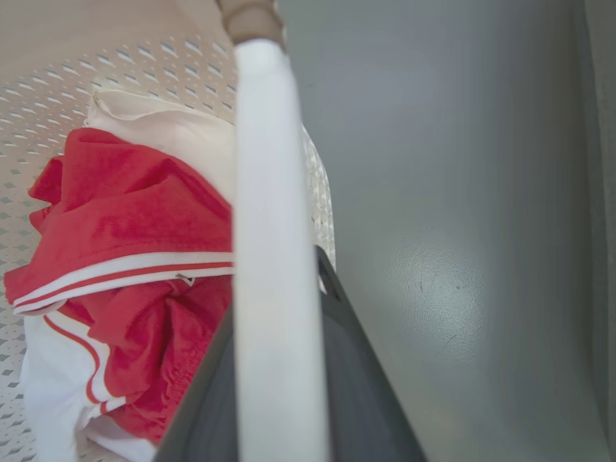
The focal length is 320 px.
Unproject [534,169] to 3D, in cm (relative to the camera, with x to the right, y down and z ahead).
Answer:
(21.3, -5.8, 31.3)

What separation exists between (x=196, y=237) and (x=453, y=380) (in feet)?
0.919

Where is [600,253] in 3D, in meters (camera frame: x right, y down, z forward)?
(0.252, 0.019, 0.286)

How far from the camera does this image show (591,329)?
10.99 inches

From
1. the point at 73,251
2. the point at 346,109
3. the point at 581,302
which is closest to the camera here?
the point at 73,251

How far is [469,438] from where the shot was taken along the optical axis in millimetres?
290

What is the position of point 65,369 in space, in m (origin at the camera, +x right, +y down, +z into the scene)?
(-0.134, 0.077, 0.159)

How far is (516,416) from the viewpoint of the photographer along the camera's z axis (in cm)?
28.3

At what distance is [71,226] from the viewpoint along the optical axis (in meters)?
0.147

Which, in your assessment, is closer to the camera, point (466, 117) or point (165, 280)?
point (165, 280)

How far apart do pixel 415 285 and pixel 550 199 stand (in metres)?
0.145

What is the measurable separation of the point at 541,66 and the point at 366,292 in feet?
0.935

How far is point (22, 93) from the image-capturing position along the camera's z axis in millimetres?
176

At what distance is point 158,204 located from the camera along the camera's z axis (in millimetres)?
152

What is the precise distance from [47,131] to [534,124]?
0.422m

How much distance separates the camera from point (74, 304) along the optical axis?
15.7 centimetres

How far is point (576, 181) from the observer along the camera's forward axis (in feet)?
0.990

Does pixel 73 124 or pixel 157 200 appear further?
pixel 73 124

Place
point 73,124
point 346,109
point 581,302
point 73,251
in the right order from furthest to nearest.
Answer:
point 346,109 > point 581,302 > point 73,124 > point 73,251

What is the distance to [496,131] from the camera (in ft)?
1.071

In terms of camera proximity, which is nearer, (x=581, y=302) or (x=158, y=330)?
(x=158, y=330)

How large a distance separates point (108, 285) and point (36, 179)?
0.487 feet

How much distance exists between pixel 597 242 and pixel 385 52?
281 mm
